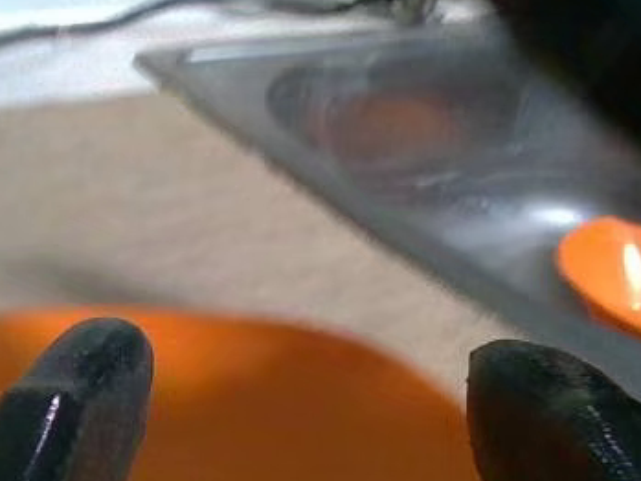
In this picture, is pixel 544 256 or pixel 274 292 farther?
pixel 544 256

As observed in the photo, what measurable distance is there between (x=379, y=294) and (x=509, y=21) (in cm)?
15.6

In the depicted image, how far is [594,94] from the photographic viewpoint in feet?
0.385

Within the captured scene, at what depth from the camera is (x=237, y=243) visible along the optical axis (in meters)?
0.288

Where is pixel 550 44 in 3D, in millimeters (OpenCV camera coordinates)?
(35, -30, 120)

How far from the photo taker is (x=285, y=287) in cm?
26.5

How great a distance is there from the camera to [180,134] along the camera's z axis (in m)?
0.374

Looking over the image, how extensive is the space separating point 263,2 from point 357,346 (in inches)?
16.41

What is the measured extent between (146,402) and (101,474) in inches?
1.05

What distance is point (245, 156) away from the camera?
1.181 ft

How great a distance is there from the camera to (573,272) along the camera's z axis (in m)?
0.580

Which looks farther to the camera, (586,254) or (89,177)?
(586,254)

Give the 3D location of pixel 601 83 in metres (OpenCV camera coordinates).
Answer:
(0.041, -0.023, 0.116)

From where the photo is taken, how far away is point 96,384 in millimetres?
80

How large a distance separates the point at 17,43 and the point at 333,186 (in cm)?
24.0

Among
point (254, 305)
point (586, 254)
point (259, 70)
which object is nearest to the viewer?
point (254, 305)

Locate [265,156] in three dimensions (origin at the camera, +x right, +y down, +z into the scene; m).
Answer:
(-0.027, -0.040, 0.364)

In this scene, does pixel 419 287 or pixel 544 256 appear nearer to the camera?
pixel 419 287

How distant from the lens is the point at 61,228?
27.8cm

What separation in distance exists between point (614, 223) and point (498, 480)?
2.008 feet

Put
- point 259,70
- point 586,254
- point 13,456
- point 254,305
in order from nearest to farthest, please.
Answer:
point 13,456, point 254,305, point 259,70, point 586,254

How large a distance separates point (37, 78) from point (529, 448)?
0.393 m

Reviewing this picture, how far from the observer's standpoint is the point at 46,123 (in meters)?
0.362
